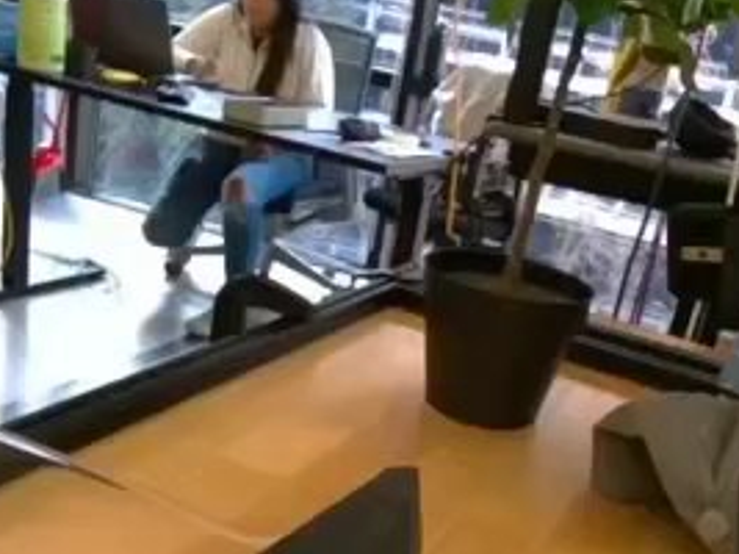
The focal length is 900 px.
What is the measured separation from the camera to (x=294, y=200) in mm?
3020

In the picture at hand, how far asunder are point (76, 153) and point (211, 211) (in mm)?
1315

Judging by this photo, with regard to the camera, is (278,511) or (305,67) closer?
(278,511)

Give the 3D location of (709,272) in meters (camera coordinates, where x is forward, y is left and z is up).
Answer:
(0.584, -0.230, 0.003)

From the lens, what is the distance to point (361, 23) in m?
3.45

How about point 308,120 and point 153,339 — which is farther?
point 153,339

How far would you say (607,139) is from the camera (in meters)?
1.12

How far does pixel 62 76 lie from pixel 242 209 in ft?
2.21

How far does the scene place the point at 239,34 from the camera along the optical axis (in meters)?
2.65

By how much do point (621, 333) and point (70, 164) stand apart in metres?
3.53

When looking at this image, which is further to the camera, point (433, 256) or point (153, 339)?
point (153, 339)

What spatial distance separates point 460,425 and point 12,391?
74.82 inches

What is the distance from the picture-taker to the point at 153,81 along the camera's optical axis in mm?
2468

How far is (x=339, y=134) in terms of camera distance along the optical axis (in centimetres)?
212.0

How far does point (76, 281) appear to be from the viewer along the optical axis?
10.012ft

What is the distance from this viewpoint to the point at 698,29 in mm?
477

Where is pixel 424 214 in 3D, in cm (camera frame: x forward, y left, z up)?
(228.5, -14.6, 15.4)

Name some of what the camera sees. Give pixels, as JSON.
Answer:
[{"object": "person", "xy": [242, 76]}]
